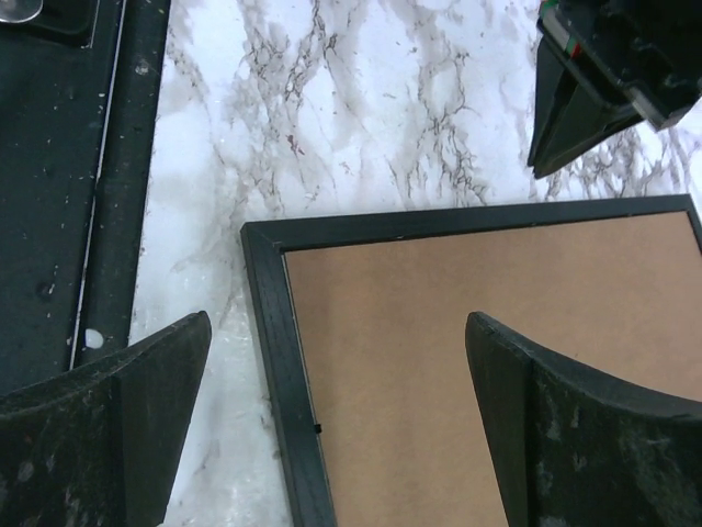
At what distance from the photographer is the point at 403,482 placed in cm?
22.3

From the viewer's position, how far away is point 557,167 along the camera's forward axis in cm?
24.8

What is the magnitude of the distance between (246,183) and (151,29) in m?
0.102

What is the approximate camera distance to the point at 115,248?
201mm

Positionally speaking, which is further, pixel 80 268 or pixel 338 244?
pixel 338 244

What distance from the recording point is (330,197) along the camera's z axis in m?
0.259

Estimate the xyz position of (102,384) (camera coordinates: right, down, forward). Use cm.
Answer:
(-5.1, 2.4, 8.7)

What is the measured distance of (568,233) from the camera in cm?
33.1

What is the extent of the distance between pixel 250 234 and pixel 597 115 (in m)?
0.171

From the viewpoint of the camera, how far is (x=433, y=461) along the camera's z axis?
0.766 ft

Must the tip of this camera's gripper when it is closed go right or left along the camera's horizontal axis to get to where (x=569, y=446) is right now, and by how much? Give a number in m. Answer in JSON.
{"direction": "right", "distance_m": 0.046}

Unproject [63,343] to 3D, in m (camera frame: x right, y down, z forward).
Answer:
(-0.124, 0.033, 0.181)

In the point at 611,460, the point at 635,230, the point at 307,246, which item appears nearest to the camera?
the point at 611,460

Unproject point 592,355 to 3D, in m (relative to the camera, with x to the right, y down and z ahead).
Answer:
(0.172, 0.064, 0.307)

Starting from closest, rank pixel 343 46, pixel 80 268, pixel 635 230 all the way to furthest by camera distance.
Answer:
pixel 80 268
pixel 343 46
pixel 635 230

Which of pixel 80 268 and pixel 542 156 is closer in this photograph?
pixel 80 268

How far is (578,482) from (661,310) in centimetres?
35.5

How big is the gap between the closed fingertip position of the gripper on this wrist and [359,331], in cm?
8.8

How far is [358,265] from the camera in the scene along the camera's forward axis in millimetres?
246

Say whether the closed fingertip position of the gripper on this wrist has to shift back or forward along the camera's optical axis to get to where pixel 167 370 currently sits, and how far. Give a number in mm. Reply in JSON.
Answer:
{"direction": "back", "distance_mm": 33}

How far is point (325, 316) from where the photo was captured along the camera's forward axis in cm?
23.0

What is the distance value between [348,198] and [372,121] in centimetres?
6.3

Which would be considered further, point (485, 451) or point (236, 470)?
point (485, 451)

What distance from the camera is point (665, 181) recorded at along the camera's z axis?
432mm

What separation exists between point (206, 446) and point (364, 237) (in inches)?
5.28

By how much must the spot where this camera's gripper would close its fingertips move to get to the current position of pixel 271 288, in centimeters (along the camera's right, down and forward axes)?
(-3.6, -0.8, 7.1)

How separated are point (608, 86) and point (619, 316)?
0.717 feet
